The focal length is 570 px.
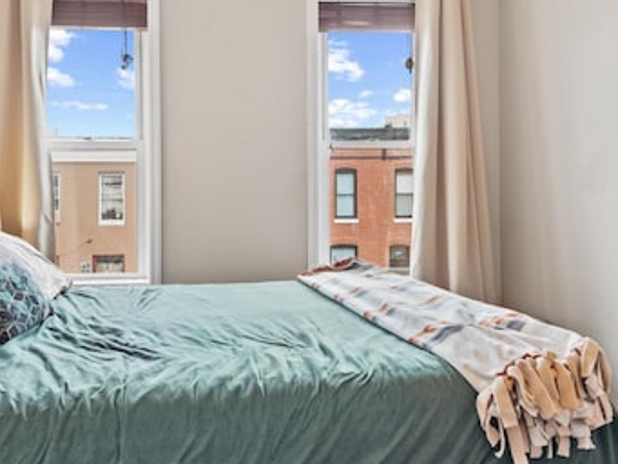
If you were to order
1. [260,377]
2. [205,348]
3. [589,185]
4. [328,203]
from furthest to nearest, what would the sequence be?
[328,203]
[589,185]
[205,348]
[260,377]

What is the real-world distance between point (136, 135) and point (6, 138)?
0.66 meters

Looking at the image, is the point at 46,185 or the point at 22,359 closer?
the point at 22,359

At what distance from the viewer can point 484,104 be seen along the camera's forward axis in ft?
10.9

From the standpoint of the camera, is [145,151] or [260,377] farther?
[145,151]

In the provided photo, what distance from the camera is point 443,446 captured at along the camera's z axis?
123 cm

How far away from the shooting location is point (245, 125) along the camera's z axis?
3.09 meters

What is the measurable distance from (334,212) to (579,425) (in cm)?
211

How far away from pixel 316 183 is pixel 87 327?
1.73 metres

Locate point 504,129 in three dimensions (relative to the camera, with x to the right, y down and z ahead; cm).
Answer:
(108, -58, 329)

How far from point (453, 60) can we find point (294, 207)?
1159 millimetres

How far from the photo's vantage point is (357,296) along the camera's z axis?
207cm

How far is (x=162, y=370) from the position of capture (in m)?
1.29

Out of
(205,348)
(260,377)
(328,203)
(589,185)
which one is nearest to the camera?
(260,377)

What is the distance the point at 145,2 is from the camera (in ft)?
9.74

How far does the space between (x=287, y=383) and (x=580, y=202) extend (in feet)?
6.65

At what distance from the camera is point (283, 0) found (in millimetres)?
3091

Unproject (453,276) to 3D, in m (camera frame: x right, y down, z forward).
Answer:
(0.75, 0.23, 3.12)

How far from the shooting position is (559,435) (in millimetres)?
1259

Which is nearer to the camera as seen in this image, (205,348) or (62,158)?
(205,348)

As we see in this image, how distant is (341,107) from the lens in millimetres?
3282

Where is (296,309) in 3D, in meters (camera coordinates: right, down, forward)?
(-0.05, 0.27, 2.02)

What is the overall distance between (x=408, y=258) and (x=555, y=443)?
2127mm
